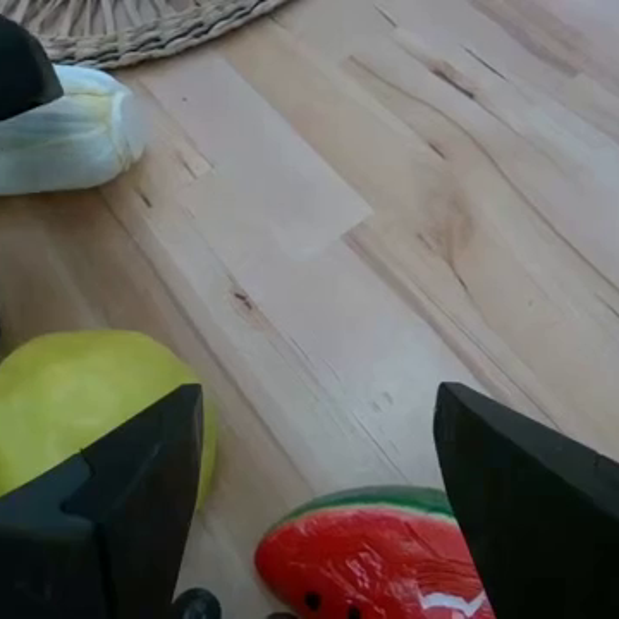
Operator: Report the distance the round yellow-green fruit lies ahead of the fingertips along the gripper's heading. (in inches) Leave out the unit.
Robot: 2.0
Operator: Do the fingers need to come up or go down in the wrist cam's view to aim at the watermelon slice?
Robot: down
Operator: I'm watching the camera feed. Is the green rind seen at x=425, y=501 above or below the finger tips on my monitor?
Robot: below
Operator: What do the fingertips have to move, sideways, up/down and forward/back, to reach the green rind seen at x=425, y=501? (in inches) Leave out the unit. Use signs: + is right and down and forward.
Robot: 1.4, 2.3, 1.7
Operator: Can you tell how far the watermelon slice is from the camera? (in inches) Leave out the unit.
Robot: 6.8
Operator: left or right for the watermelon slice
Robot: right
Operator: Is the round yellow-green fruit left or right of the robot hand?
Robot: left
